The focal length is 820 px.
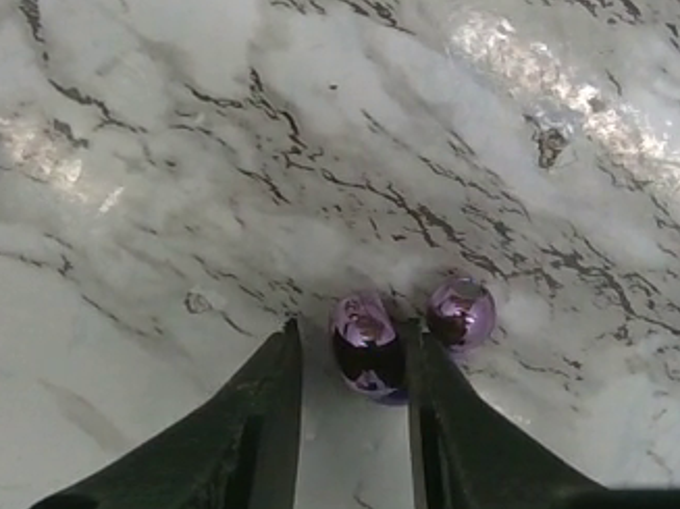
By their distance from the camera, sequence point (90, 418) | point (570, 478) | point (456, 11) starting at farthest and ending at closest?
point (90, 418) → point (456, 11) → point (570, 478)

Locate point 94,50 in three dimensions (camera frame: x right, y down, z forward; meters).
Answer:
(-0.041, -0.034, 0.139)

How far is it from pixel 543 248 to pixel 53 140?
0.089 meters

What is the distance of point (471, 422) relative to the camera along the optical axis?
0.099 meters

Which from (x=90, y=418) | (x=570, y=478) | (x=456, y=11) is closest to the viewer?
(x=570, y=478)

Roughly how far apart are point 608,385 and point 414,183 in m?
0.056

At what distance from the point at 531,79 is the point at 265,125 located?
0.047 metres

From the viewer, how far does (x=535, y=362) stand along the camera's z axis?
15.7cm

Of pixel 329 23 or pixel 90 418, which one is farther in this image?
pixel 90 418

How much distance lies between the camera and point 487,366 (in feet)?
0.515

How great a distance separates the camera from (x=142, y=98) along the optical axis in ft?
0.463

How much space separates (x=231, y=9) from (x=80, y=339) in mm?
66

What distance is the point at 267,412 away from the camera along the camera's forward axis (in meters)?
0.105

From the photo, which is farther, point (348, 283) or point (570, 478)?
point (348, 283)

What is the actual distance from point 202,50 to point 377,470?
87 millimetres

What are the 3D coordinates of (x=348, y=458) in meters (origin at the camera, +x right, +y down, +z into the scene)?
(0.002, 0.040, 0.162)

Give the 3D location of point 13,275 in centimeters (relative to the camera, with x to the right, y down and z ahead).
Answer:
(-5.9, 0.4, 15.0)

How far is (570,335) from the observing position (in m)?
0.155

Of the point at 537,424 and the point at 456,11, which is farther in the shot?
the point at 537,424

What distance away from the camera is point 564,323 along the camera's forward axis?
154mm

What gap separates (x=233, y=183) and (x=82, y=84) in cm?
3.0

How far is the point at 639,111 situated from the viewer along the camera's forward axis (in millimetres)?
143

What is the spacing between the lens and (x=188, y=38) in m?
0.138
